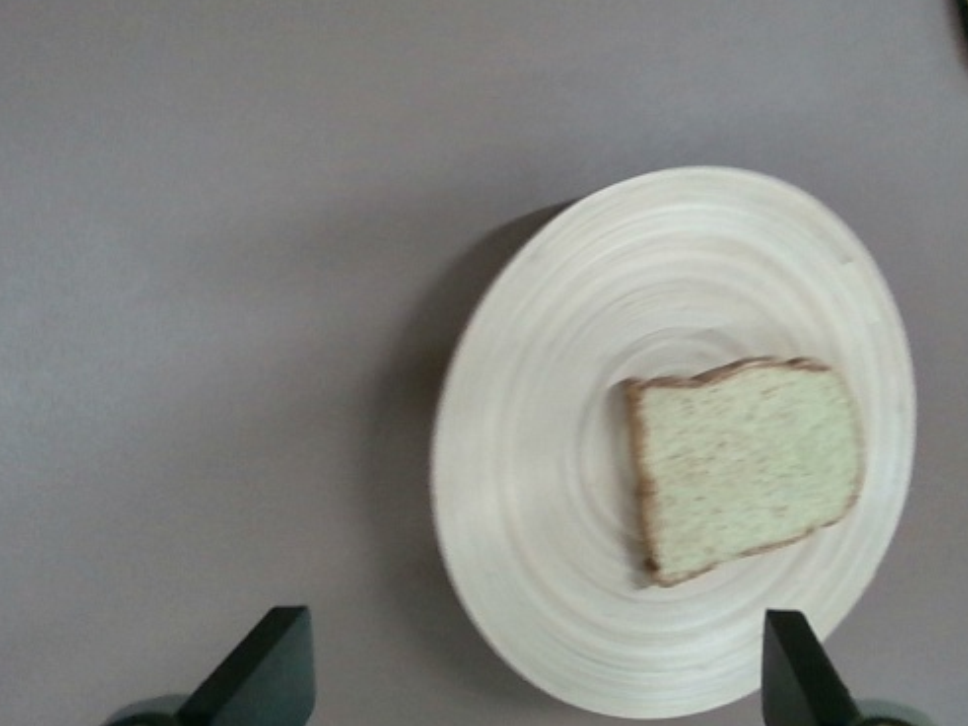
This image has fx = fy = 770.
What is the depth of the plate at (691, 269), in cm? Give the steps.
Actual size ≈ 30.2 cm
Edge pixels: (673, 170), (673, 715)
Size in the image = 715 − 170 = 545 px
Depth = focal length × actual size ÷ size in the image = 770 × 30.2 ÷ 545 = 42.7 cm
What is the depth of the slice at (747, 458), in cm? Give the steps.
Actual size ≈ 11.0 cm
Edge pixels: (731, 365), (763, 549)
Size in the image = √((763 − 731)² + (549 − 365)²) = 187 px
Depth = focal length × actual size ÷ size in the image = 770 × 11.0 ÷ 187 = 45.3 cm
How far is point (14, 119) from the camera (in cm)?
31.3
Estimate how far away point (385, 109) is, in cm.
37.2
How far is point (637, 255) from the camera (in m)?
0.404
